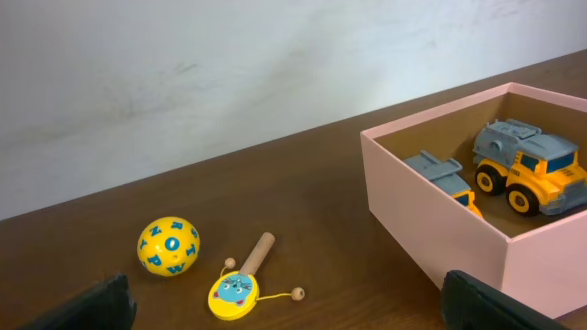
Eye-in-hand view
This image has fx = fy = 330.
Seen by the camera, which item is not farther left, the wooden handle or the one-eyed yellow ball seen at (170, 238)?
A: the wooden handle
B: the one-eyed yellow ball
A
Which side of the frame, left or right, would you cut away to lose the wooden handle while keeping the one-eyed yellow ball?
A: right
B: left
A
